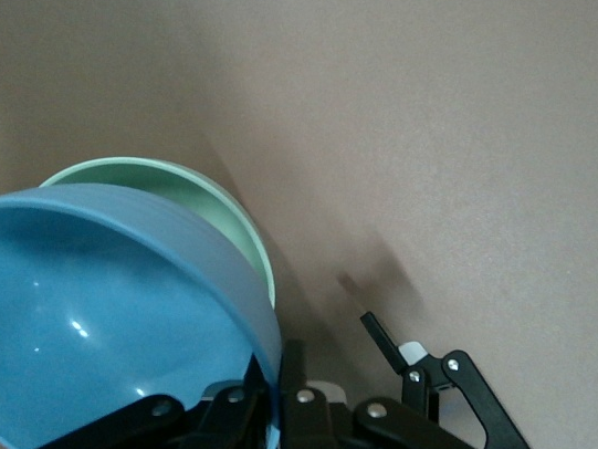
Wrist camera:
**Question:** What distance separates pixel (x=526, y=264) from the camera in centimeters?
**Answer:** approx. 25.7 cm

**Question:** Pixel (x=558, y=407) is how far from the camera in centimeters?
**Answer:** approx. 28.8 cm

**Question:** Camera distance of pixel (x=226, y=21) in centimeters?
**Answer:** approx. 22.2 cm

**Question:** Pixel (x=478, y=215) and pixel (x=44, y=410): which of them is farther from the lens?
**Answer:** pixel (x=478, y=215)

**Question:** Camera distance of pixel (x=165, y=285) in centimeters?
**Answer:** approx. 17.8 cm

**Question:** Does the gap between the lens and pixel (x=299, y=85) exceed 13 cm?
**Answer:** yes

